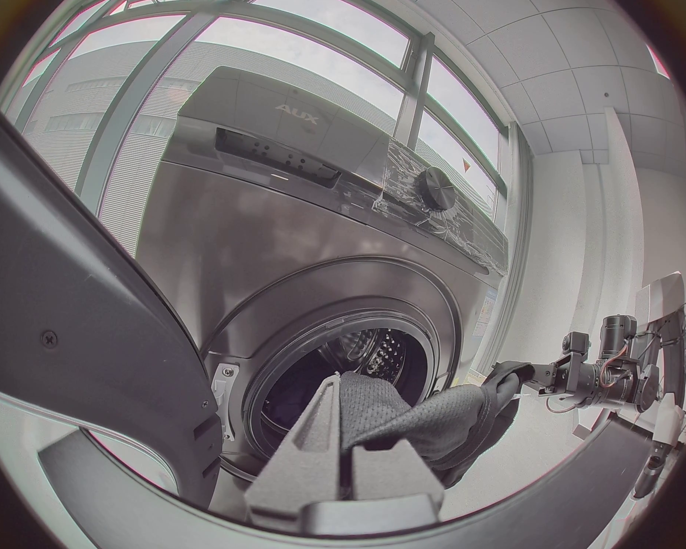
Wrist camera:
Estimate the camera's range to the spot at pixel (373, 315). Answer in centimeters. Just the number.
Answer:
23.0
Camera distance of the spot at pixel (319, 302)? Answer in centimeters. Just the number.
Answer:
20.4
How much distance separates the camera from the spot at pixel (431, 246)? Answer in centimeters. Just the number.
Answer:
23.9
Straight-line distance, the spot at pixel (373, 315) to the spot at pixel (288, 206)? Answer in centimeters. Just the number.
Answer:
15.6
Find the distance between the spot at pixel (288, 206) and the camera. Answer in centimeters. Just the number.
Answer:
16.5
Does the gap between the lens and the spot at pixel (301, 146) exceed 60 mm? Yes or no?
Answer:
yes
